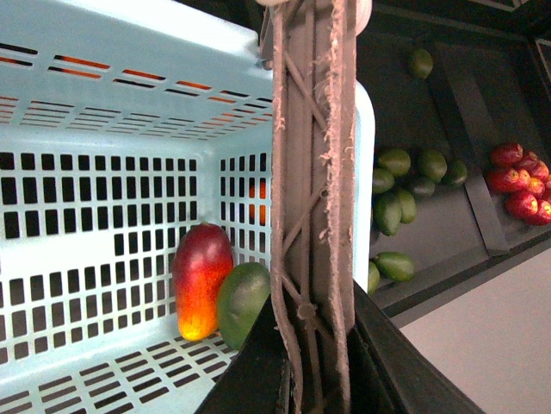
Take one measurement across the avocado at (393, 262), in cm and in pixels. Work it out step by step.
True size ≈ 5.1 cm
Edge pixels: (393, 252), (393, 279)
Size in pixels = 279 - 252 = 27 px
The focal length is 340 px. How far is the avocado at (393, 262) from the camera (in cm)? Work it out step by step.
Depth = focal length × true size / size in pixels = 340 × 5.1 / 27 = 64.2 cm
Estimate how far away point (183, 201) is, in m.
0.368
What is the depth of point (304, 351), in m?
0.071
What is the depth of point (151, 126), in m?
0.292
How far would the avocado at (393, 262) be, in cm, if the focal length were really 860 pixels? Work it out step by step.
Depth = focal length × true size / size in pixels = 860 × 5.1 / 27 = 162.4 cm
